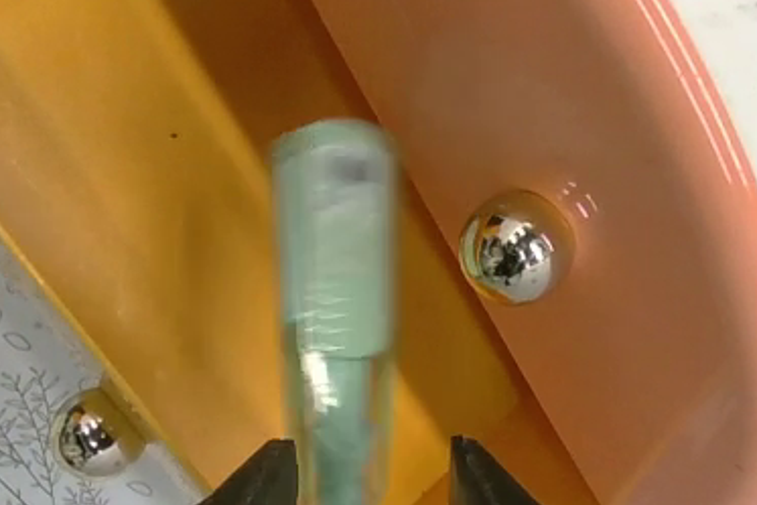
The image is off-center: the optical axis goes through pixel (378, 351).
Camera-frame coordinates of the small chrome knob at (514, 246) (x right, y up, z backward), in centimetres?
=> (2.7, 2.1, -15.6)
